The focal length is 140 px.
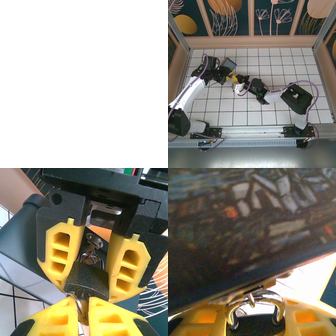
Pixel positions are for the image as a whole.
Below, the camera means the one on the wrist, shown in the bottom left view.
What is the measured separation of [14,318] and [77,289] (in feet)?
0.803

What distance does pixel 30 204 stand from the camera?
0.443 ft

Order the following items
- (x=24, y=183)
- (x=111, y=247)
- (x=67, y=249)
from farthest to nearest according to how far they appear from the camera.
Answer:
(x=24, y=183), (x=111, y=247), (x=67, y=249)

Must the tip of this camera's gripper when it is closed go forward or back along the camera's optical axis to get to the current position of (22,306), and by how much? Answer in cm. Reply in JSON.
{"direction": "forward", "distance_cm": 20.9}

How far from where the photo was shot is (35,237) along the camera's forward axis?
0.403ft

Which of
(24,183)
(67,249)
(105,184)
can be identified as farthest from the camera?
(24,183)

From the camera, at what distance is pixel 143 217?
0.229 ft

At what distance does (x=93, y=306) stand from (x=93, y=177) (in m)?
0.066

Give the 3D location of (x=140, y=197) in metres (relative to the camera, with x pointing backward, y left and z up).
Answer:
(-0.067, -0.027, 0.026)

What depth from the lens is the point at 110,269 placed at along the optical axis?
99 millimetres

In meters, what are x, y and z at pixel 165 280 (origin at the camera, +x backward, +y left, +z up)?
(-0.493, -0.288, -0.100)

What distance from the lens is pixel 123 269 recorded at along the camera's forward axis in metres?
0.094

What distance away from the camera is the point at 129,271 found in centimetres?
9.3

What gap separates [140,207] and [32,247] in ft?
0.296

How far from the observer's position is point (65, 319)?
0.071 metres

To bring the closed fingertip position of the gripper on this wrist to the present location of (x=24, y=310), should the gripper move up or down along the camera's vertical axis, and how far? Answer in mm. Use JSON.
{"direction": "down", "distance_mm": 94}

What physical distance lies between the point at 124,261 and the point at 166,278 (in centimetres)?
49.6

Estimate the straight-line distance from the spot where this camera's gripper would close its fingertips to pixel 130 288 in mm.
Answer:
34

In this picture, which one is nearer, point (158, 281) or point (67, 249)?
point (67, 249)

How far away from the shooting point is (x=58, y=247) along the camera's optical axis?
0.283 ft

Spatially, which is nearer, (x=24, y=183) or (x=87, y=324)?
(x=87, y=324)

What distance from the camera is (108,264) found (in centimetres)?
10.9

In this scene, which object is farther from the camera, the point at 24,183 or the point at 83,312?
the point at 24,183

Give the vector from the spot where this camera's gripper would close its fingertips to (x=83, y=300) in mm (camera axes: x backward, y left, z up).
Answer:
(2, -1, 3)

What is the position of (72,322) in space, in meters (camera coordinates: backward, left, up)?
(-0.061, 0.005, -0.031)

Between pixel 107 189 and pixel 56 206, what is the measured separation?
0.028m
